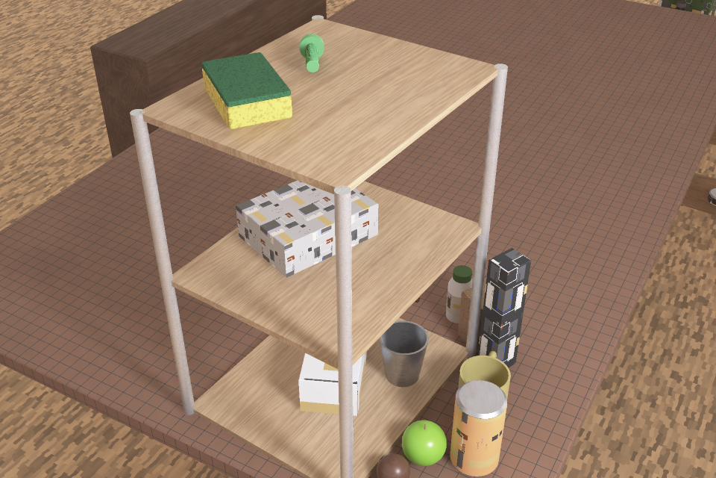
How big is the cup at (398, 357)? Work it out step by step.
Actual span ~ 9.4 cm
Edges: (392, 383), (408, 321)
Span in the image = sqrt((408 - 392)**2 + (383 - 321)**2) = 64 px
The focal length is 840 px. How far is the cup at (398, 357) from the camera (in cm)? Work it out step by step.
Distance = focal length * actual span / span in the image = 840 * 9.4 / 64 = 123.4 cm
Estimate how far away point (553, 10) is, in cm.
246.3
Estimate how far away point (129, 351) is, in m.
1.321
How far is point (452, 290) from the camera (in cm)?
133.9
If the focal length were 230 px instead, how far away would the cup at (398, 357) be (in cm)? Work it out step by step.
Distance = focal length * actual span / span in the image = 230 * 9.4 / 64 = 33.8 cm
